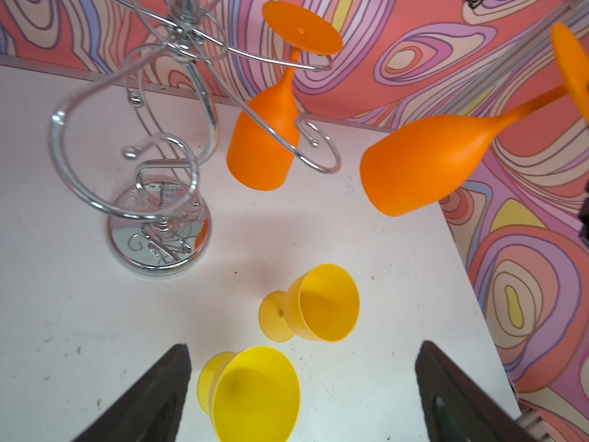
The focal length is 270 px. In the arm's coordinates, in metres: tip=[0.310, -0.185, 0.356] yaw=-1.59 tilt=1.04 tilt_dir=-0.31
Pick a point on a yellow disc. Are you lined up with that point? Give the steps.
Yellow disc: at (576, 68)
Where the gripper would land if lowered straight down: (186, 366)
Gap right in the image ~ 0.168 m
Gap up in the image ~ 0.159 m
Image right, in the arm's axes = (cos(yaw), sin(yaw)) = (cos(-1.59), sin(-1.59)) = (-0.019, -1.000)
Image up, in the arm's axes = (-sin(yaw), cos(yaw)) = (1.000, -0.019)
Move = gap right * image right + gap up * image up = 0.168 * (-0.019, -1.000) + 0.159 * (1.000, -0.019) = (0.156, -0.171) m
Target = tip + move = (0.310, -0.185) + (0.156, -0.171) = (0.466, -0.356) m
Distance to move = sqrt(0.156**2 + (-0.171)**2) = 0.231 m
Lined up (within 0.02 m)? 0.231 >= 0.02, so no
